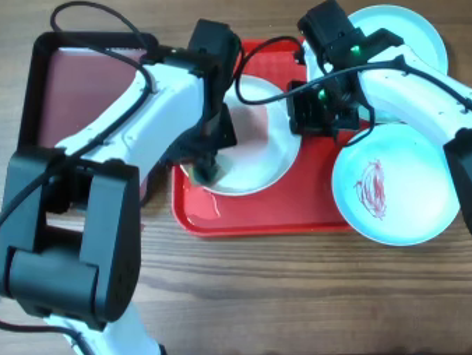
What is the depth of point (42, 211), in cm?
50.8
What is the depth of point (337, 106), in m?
0.804
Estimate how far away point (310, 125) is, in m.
0.834
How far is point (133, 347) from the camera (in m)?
0.621
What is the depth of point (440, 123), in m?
0.562
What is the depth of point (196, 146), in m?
0.790
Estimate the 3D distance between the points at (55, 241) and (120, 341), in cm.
14.7
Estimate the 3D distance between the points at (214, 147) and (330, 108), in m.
0.157
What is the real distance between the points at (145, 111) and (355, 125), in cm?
37.1
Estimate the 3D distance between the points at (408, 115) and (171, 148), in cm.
32.9
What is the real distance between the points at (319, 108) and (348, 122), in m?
0.057
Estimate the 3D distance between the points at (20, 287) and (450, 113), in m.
0.372
